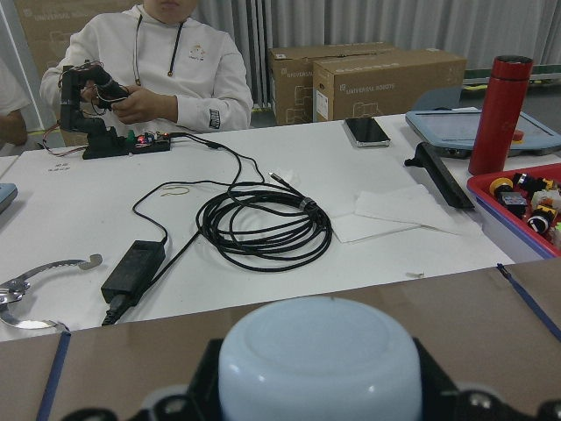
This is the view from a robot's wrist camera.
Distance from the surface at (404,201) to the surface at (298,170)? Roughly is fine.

231 mm.

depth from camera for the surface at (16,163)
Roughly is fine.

925 mm.

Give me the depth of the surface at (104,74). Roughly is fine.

1009 mm.

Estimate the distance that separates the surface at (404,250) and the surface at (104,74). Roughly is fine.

843 mm.

